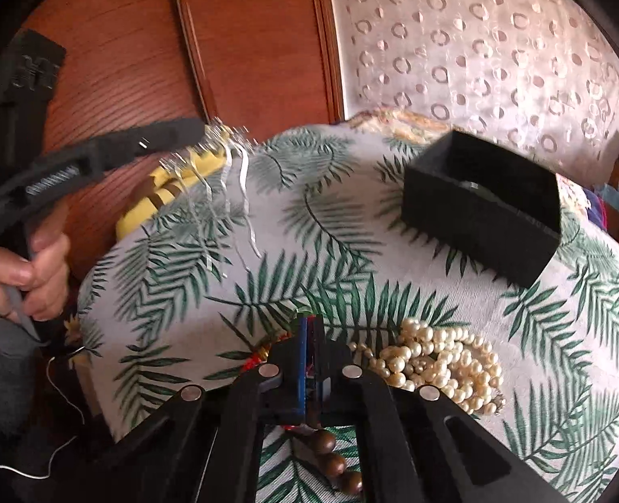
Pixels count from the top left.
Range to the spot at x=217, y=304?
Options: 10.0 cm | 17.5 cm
17.5 cm
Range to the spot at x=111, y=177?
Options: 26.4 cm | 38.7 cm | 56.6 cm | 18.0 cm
56.6 cm
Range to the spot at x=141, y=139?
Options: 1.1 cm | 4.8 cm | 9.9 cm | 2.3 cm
9.9 cm
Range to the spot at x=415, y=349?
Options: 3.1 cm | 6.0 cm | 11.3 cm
11.3 cm
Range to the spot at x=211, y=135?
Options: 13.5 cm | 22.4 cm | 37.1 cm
13.5 cm
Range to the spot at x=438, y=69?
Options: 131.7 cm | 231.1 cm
131.7 cm
